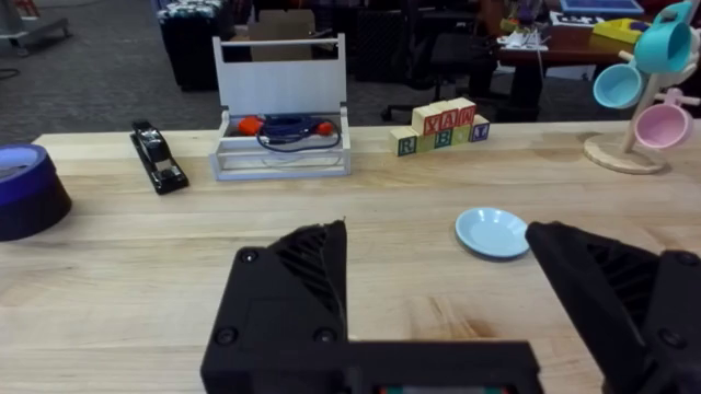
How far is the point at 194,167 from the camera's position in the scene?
56.4 centimetres

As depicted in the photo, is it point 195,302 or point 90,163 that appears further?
point 90,163

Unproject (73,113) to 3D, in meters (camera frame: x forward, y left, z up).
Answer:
(2.731, 1.874, 0.602)

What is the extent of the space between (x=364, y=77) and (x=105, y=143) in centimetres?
271.6

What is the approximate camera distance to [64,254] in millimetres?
424

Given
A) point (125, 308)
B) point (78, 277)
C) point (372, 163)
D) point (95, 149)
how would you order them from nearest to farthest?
point (125, 308), point (78, 277), point (372, 163), point (95, 149)

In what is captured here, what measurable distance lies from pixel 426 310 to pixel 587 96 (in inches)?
119.59

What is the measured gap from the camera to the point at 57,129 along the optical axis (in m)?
2.531

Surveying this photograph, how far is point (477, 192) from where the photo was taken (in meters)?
0.506

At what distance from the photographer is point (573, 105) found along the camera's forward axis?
2681 millimetres

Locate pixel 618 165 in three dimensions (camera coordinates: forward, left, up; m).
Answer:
(0.534, -0.363, 0.047)

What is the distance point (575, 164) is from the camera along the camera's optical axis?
0.553m

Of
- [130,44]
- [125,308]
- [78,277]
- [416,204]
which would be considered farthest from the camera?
[130,44]

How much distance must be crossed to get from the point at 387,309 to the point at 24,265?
37.3 cm

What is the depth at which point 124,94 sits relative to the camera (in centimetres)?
300.2

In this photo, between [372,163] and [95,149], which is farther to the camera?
[95,149]

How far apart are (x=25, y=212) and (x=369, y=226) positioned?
0.379 metres

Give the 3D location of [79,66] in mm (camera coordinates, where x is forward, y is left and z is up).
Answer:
(3561, 2394, 1206)

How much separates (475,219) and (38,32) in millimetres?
5082

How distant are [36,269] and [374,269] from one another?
1.127 ft

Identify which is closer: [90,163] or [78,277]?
[78,277]

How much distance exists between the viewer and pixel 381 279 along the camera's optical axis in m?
0.389

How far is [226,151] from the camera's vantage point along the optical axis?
0.531 meters
